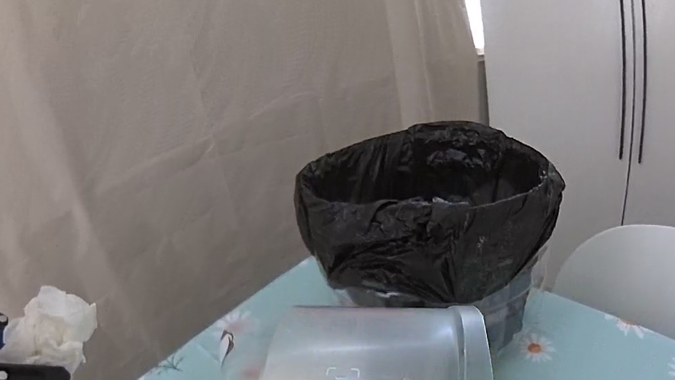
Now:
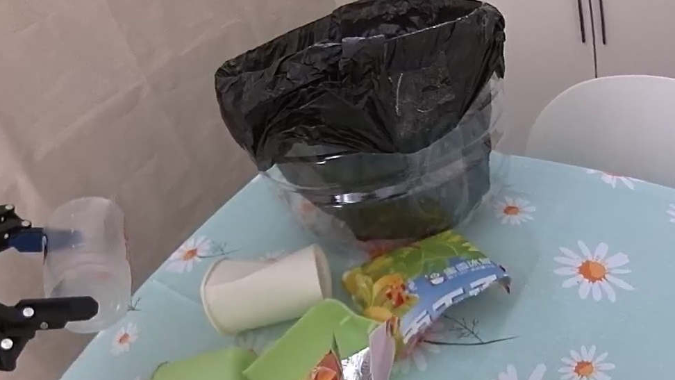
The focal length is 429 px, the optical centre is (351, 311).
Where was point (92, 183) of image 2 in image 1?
[144, 228]
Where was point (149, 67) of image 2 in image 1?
[217, 125]
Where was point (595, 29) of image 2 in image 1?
[633, 148]
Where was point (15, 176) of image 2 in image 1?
[71, 205]
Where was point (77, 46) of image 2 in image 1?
[153, 90]
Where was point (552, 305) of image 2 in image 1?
out of view
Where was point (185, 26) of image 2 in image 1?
[257, 91]
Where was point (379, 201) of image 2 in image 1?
hidden
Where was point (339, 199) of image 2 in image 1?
hidden
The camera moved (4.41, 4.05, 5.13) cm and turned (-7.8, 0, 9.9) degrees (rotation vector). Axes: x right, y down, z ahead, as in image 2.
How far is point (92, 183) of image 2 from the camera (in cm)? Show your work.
Same point in image 1: (144, 228)
Lens distortion: too large to triangulate
Depth by eye ≈ 56.1 cm
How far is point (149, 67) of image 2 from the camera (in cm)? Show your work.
Same point in image 1: (217, 125)
Lens distortion: too large to triangulate
Depth by eye ≈ 56.7 cm
